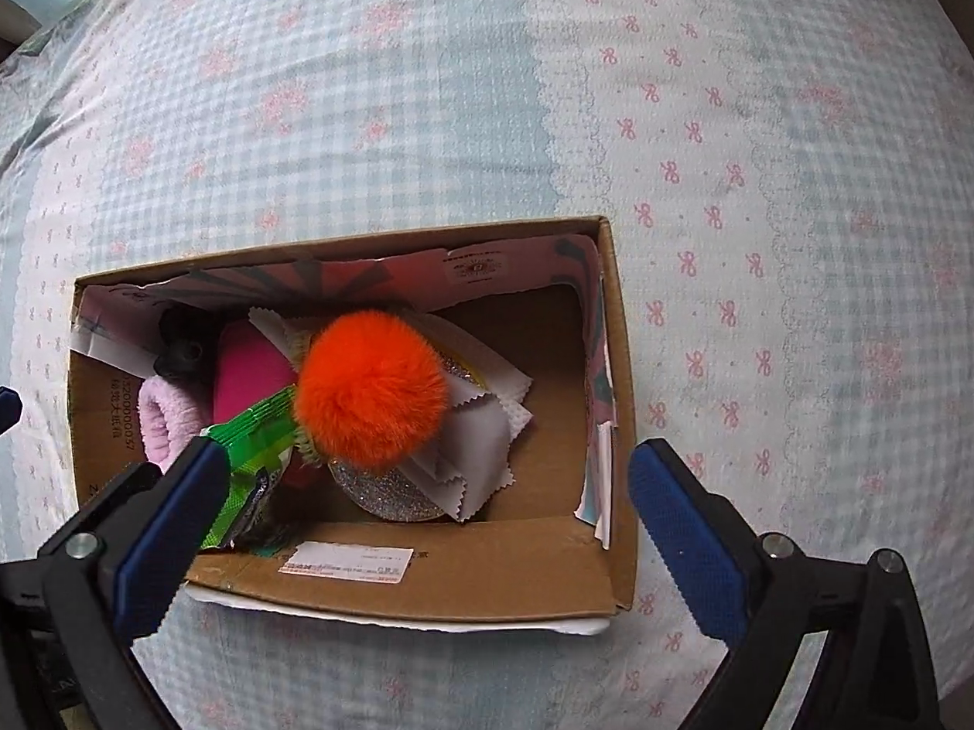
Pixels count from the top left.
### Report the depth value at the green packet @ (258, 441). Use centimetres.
22.0 cm

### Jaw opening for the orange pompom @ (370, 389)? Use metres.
0.070 m

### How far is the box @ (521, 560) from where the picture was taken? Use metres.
0.204 m

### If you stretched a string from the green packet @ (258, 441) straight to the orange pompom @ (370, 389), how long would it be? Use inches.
2.7 in

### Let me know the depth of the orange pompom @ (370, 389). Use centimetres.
20.3 cm

